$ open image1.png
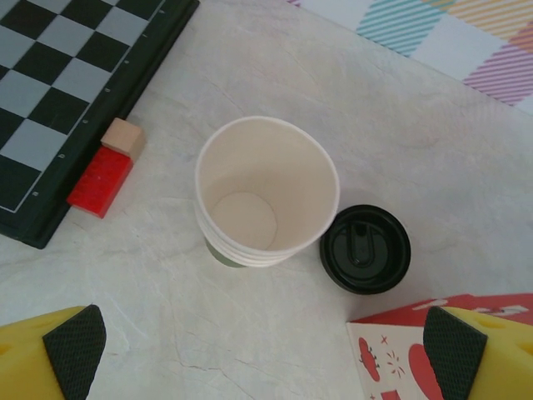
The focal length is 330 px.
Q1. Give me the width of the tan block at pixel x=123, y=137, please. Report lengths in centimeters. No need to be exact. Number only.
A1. 4

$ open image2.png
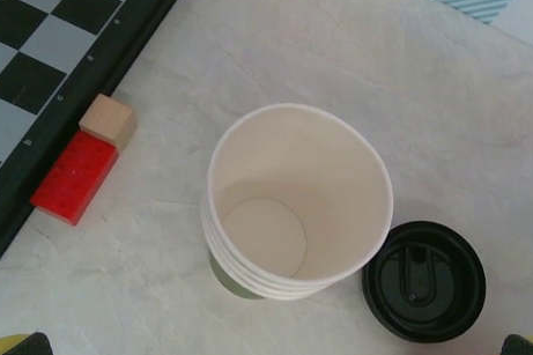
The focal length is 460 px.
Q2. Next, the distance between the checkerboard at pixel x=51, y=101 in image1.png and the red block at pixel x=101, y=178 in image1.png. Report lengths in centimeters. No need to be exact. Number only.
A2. 9

